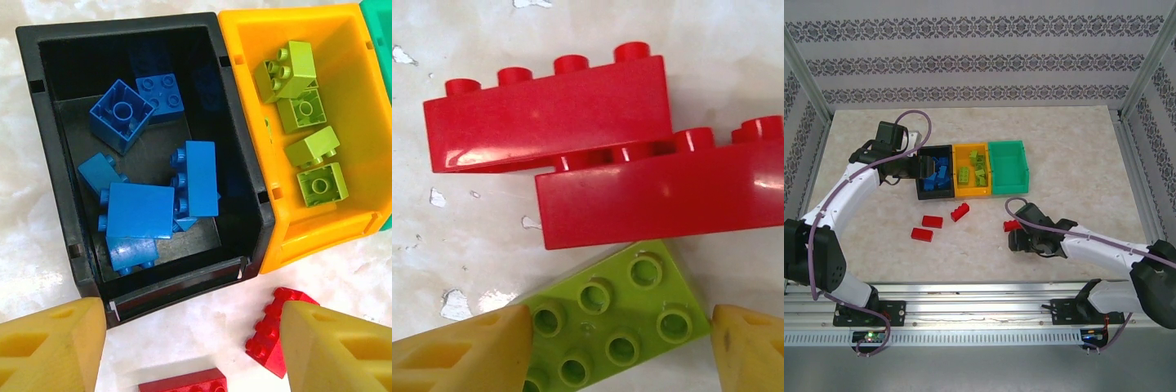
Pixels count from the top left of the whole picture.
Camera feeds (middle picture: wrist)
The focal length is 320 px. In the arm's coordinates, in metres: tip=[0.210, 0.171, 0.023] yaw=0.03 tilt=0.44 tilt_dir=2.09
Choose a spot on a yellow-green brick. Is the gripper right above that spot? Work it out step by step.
Yellow-green brick: at (611, 314)
Going straight down, the gripper lands at: (622, 320)
Offset right in the picture ≈ -0.003 m
Offset up in the picture ≈ 0.001 m
Picture right, in the arm's axes = (cos(yaw), sin(yaw)) = (cos(0.03), sin(0.03)) = (1.000, 0.030)
Picture up, in the arm's axes = (-sin(yaw), cos(yaw)) = (-0.030, 1.000)
Move = offset right × picture right + offset up × picture up = -0.003 × (1.000, 0.030) + 0.001 × (-0.030, 1.000) = (-0.003, 0.001) m
New position = tip + move = (0.210, 0.171) + (-0.003, 0.001) = (0.207, 0.172) m
Distance to move = √((-0.003)² + 0.001²) = 0.003 m
Lined up (within 0.02 m)? 0.003 < 0.02, so yes
